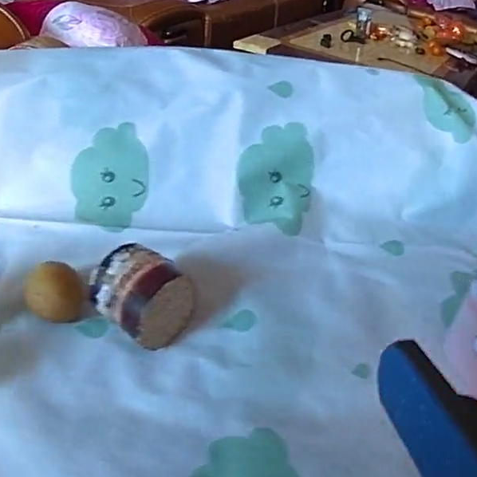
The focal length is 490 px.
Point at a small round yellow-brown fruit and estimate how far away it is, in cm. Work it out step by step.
Position in the image: (53, 291)
Opposite edges: (55, 262), (55, 322)
Size in the image = 322 − 262 = 60 px
Actual size ≈ 2.5 cm
Depth = focal length × actual size ÷ size in the image = 490 × 2.5 ÷ 60 = 20.4 cm
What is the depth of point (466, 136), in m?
0.250
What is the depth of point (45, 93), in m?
0.278
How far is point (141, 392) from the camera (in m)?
0.173
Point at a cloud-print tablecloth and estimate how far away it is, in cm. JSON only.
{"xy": [109, 459], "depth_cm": 14.9}
